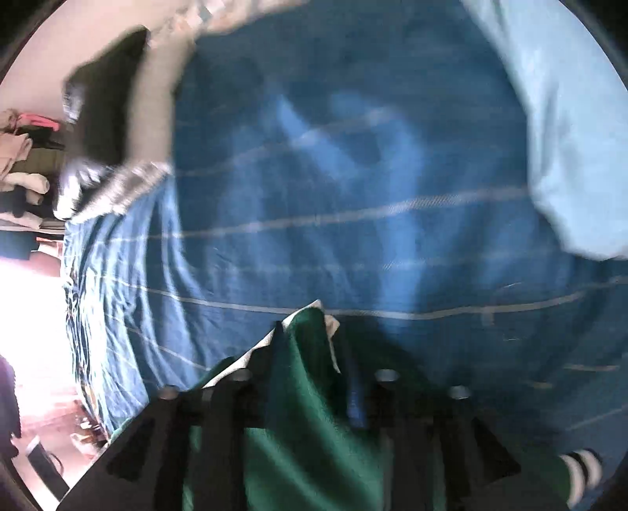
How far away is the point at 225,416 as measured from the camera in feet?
0.193

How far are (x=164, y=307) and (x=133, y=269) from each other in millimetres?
101

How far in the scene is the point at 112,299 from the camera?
319mm

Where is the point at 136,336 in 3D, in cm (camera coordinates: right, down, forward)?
(-26.3, 10.6, 27.9)

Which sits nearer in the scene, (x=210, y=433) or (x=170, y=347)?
(x=210, y=433)

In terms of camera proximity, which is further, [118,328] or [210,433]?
[118,328]

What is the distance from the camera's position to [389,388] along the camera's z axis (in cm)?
7.0

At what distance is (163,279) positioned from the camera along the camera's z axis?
9.63 inches

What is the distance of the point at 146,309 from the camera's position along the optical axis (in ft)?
0.860

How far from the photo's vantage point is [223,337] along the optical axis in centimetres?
20.8

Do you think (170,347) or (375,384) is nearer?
(375,384)

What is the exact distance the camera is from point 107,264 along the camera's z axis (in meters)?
0.328

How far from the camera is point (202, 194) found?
0.725 ft

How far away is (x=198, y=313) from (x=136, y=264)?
0.152 meters

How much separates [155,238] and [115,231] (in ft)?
0.539

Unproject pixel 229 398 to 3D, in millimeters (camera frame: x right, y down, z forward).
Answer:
(-27, 43, 66)

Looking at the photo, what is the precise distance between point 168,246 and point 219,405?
0.235 m
